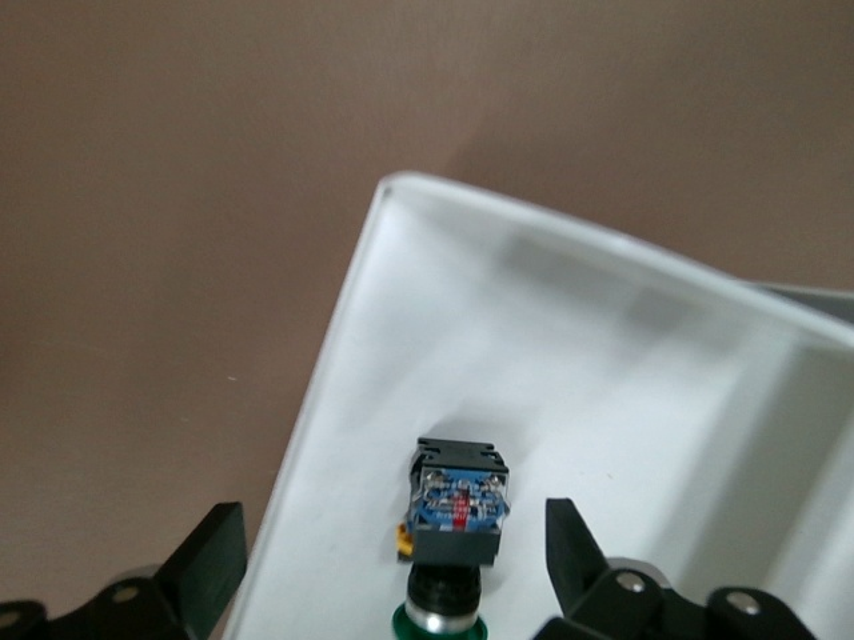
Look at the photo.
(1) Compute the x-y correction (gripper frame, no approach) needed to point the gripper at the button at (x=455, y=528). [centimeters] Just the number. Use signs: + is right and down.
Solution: (2.2, 3.5)
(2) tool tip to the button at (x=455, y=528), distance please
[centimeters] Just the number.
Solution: 6.7
